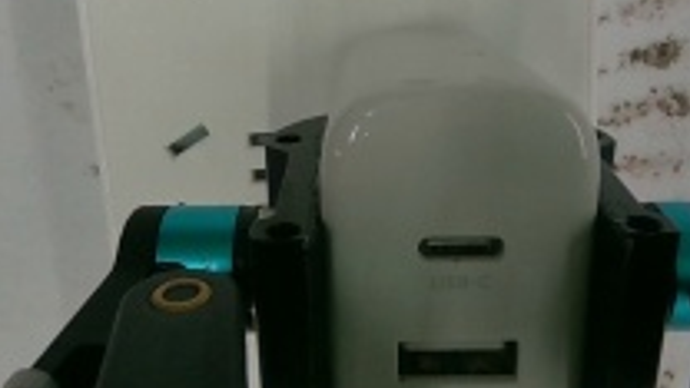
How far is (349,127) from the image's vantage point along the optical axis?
0.256 ft

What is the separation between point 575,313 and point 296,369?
33mm

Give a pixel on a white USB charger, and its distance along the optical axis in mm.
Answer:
(452,326), 85 mm

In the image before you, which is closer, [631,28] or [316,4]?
[316,4]

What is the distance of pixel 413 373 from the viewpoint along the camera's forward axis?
87mm

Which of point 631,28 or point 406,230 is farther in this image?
point 631,28

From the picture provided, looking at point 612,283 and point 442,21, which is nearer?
point 612,283

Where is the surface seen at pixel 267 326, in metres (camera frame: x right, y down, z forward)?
(-0.008, 0.014, 0.081)

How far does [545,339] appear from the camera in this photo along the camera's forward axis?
86 millimetres

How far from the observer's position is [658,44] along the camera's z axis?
0.476 feet

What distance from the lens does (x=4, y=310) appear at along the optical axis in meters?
0.165

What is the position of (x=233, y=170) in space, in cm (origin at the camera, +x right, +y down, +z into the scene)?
(-1.9, -0.4, 12.5)

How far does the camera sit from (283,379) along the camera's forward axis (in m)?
0.083

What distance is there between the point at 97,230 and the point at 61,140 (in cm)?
2.1

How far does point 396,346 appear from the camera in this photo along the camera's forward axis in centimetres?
8.6

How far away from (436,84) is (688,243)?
36 millimetres

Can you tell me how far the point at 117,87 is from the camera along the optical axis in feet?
0.397

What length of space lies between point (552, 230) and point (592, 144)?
0.011 m
